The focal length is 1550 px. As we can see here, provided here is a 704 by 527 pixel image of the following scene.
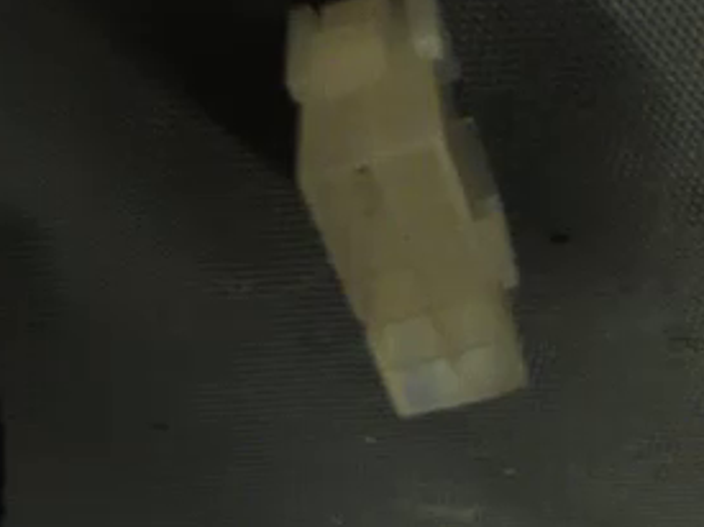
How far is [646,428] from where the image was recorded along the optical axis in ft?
0.485

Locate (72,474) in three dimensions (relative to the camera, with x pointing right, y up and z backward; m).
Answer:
(-0.026, -0.020, -0.150)

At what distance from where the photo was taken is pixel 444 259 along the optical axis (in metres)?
0.116

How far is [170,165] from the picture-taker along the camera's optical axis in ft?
0.428

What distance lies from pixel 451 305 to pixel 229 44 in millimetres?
28

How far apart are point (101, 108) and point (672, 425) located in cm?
6.1

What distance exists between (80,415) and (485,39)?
2.06 inches

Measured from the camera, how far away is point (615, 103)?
12.8cm

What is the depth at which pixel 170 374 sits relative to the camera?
0.469 ft

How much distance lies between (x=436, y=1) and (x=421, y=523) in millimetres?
56

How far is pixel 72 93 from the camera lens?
127 mm

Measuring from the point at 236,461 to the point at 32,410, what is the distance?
0.064ft

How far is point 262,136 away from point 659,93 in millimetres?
33

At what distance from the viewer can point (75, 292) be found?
13.8cm

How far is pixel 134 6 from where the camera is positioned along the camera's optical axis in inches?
4.81

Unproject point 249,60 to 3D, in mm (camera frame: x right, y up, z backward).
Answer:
(-8, 16, -125)

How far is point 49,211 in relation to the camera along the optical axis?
133mm

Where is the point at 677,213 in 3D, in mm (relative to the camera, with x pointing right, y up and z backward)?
(28, 4, -134)
